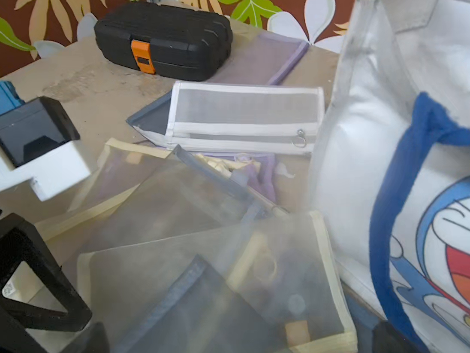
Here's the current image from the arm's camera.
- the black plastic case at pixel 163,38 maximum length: 0.255 m
